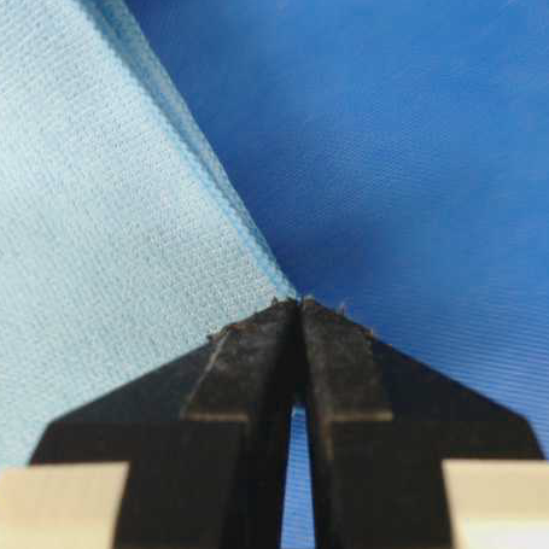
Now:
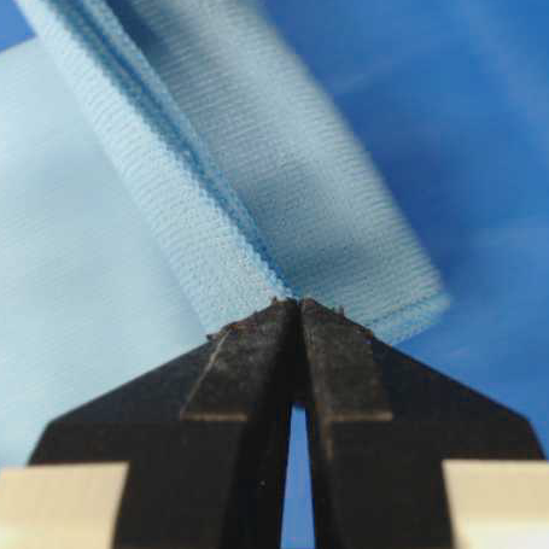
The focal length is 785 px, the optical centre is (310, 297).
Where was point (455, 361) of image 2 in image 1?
out of view
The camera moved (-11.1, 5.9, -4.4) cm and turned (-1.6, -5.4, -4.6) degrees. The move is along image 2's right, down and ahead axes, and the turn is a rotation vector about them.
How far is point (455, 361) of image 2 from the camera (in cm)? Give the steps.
In image 1: out of view, so can't triangulate
Depth ≈ 23.4 cm
